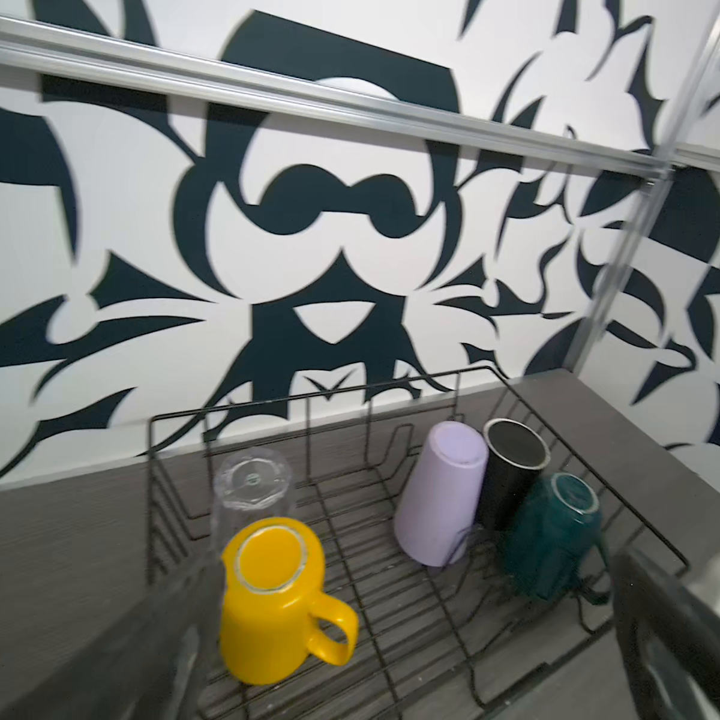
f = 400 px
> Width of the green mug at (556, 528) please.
11.3 cm
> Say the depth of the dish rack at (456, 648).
39.4 cm
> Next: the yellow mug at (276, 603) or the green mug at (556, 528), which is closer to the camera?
The yellow mug
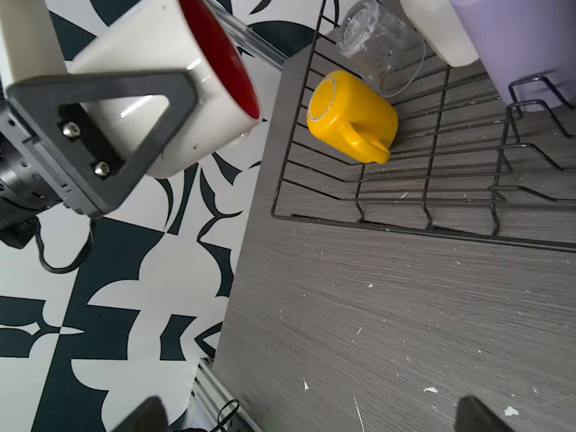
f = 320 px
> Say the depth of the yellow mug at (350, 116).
36.6 cm
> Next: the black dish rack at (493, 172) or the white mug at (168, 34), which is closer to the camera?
The white mug
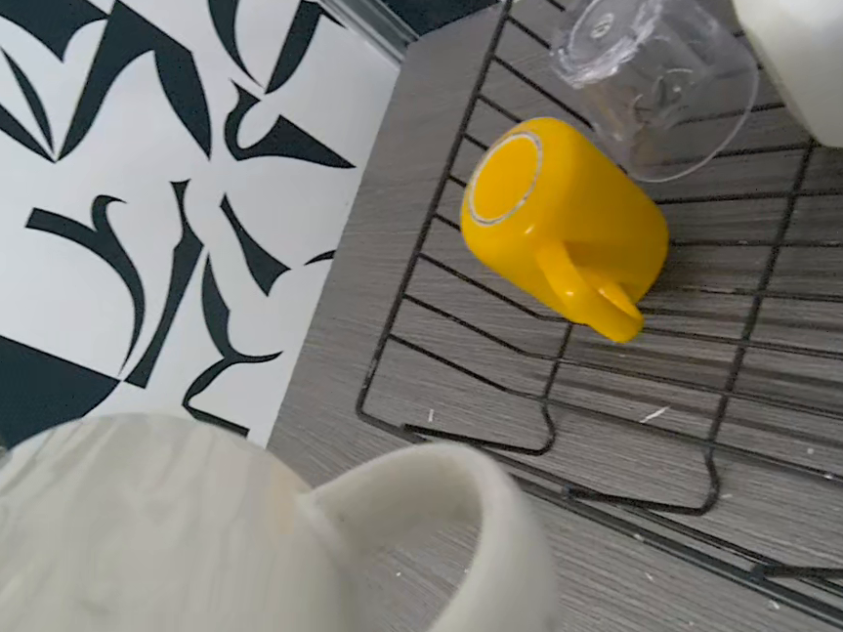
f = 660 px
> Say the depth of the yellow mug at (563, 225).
32.7 cm
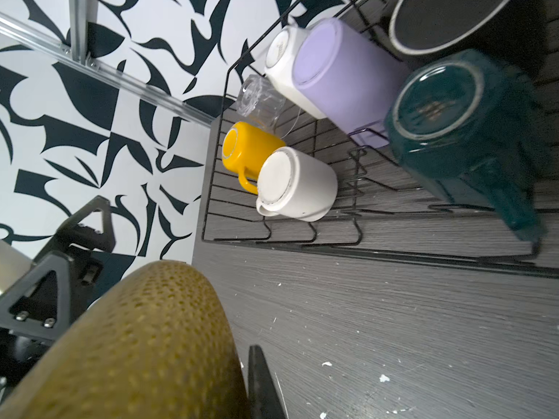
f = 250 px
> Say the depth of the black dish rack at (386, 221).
30.0 cm
